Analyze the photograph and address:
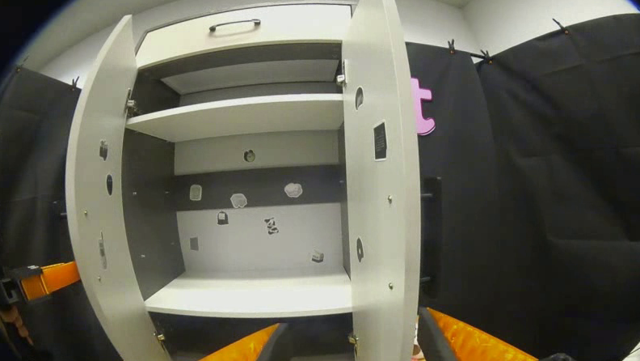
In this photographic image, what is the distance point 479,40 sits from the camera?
2.793 feet

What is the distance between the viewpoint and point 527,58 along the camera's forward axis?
610 mm

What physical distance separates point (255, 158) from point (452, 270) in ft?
2.299

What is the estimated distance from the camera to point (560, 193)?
21.88 inches

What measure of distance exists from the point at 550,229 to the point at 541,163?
24.8 centimetres

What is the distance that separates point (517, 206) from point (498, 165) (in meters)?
0.172

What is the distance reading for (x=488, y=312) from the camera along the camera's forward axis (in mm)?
679

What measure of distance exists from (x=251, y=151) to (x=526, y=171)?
821 millimetres

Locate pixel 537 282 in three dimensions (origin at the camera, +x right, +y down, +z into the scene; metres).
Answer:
(0.742, 0.368, 0.583)

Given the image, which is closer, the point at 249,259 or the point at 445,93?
the point at 249,259

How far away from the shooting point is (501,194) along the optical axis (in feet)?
2.352

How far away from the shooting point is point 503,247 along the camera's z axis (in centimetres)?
69.5

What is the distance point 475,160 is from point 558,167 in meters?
0.304

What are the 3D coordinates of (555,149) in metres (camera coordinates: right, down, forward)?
(0.740, -0.151, 0.568)

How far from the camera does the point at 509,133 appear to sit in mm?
699

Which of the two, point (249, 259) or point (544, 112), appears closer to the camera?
point (249, 259)

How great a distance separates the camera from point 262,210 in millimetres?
294

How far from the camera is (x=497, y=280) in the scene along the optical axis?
0.688m

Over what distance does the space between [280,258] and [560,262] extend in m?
0.878

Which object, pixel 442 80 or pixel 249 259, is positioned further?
pixel 442 80

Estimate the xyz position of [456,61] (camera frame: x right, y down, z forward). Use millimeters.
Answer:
(452, -488, 722)
